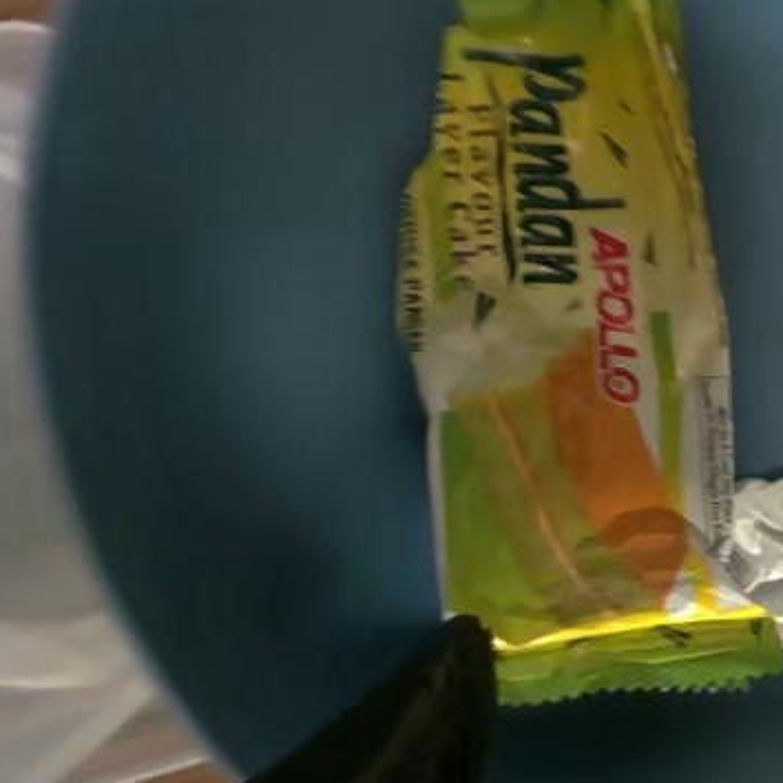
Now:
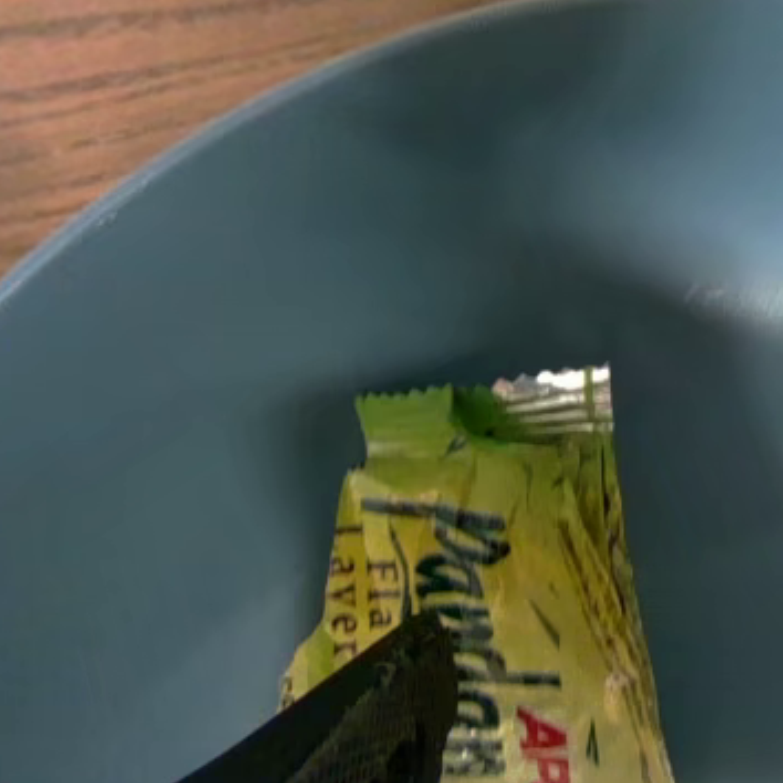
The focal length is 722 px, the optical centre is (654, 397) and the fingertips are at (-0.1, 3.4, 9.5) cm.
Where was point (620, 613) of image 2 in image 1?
[674, 137]
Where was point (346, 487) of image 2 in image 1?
[446, 38]
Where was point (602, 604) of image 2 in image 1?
[661, 126]
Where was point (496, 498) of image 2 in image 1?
[575, 42]
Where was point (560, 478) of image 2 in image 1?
[631, 15]
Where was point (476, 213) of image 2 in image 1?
out of view
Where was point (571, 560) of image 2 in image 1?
[638, 88]
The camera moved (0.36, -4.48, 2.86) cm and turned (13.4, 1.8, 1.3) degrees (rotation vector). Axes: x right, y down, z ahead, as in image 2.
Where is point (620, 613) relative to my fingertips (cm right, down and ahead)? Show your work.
Match in image 1: (674, 137)
Lens distortion: small
Without the rotation = (674, 137) rotated by (-13.4, -1.8, -1.3) degrees = (647, 316)
Disparity in y = 316 - 613 = -297 px
Pixels from centre = 316 - 397 = -81 px
Depth = (focal length * move down - pixels from centre * move ahead) / disparity = (722 * (-4.48) - (-81) * 2.86) / (-297) = (-3234.56 - (-231.66)) / (-297) = -3002.9 / (-297) = 10.1 cm
Right of the camera = (x - centre x) * depth / focal length = (620 - 654) * 10.1 / 722 = -0.5 cm
Down from the camera = (y - centre y) * depth / focal length = (613 - 397) * 10.1 / 722 = 3.0 cm
Offset = (right, down, depth) - fingertips = (-0.5, 3.0, 10.1) - (-0.1, 3.4, 9.5) = (-0.4, -0.4, 0.6) cm
Between the fingers? maybe
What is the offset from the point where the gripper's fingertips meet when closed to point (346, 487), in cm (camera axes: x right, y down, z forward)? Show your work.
Match in image 1: (446, 38)
Lens distortion: small
Without the rotation = (446, 38) rotated by (-13.4, -1.8, -1.3) degrees = (433, 232)
Disparity in y = 232 - 487 = -255 px
Pixels from centre = 232 - 397 = -165 px
Depth = (focal length * move down - pixels from centre * move ahead) / disparity = (722 * (-4.48) - (-165) * 2.86) / (-255) = (-3234.56 - (-471.9)) / (-255) = -2762.66 / (-255) = 10.8 cm
Right of the camera = (x - centre x) * depth / focal length = (346 - 654) * 10.8 / 722 = -4.6 cm
Down from the camera = (y - centre y) * depth / focal length = (487 - 397) * 10.8 / 722 = 1.3 cm
Offset = (right, down, depth) - fingertips = (-4.6, 1.3, 10.8) - (-0.1, 3.4, 9.5) = (-4.5, -2.1, 1.3) cm
Between the fingers? no
